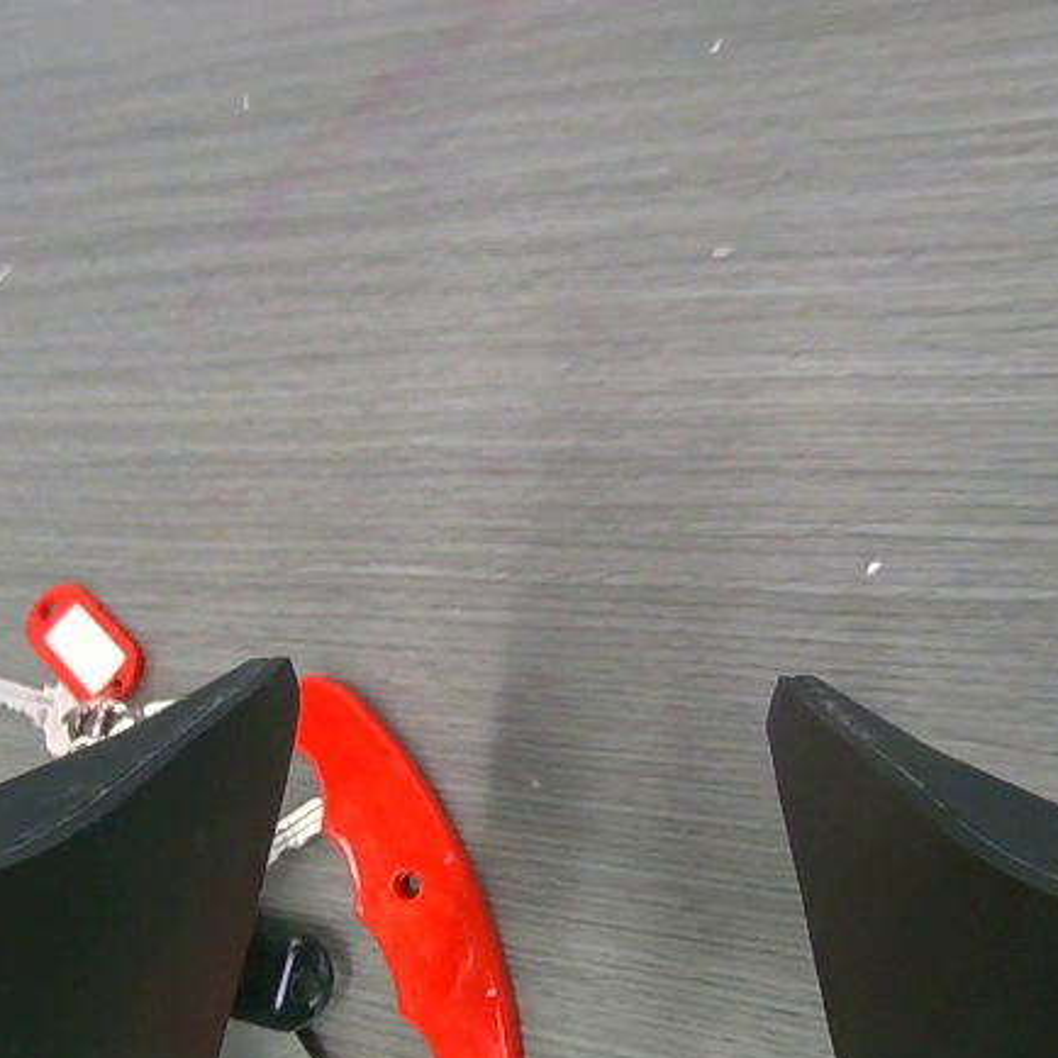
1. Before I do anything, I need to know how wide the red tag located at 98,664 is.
2.3 centimetres
